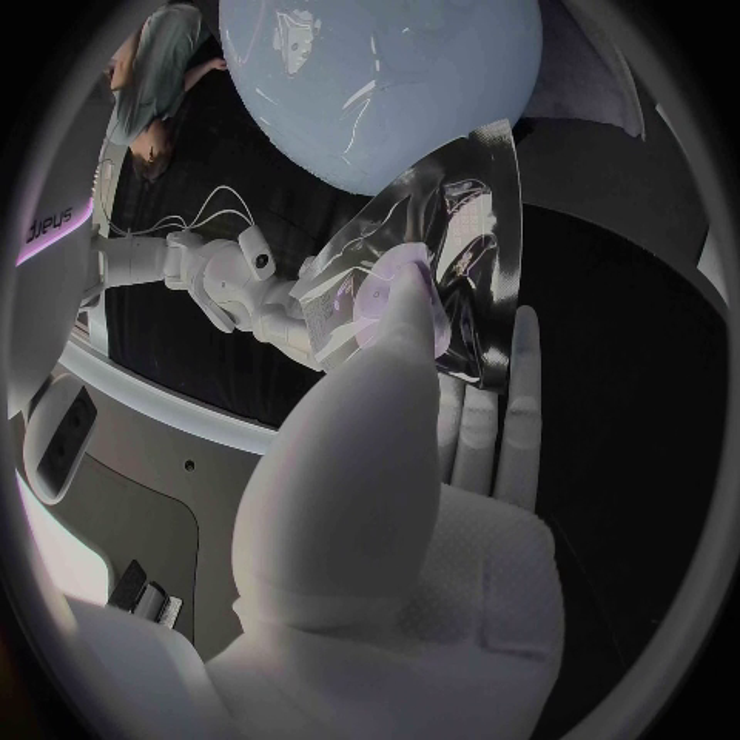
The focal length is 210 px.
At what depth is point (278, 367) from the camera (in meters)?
1.411

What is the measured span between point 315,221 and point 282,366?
31.83 inches

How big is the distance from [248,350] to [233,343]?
11.5cm

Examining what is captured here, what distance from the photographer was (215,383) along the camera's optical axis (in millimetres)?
1331

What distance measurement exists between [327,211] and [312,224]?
10.2cm

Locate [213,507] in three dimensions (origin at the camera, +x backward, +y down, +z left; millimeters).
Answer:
(-1034, 719, 1036)

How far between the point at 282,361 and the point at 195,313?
26.08 inches

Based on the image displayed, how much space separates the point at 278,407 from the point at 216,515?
0.812 m

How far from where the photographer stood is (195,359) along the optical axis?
3.915ft

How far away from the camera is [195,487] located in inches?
40.08

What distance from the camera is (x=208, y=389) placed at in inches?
52.63

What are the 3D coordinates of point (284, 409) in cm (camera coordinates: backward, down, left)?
(-161.3, 25.0, 71.0)

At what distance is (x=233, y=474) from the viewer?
4.114ft

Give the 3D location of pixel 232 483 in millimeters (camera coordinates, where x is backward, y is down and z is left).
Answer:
(-1210, 634, 985)

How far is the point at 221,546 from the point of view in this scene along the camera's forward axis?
0.935 meters

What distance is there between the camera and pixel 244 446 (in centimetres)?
142.7

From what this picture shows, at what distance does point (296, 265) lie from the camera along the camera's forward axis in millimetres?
1124
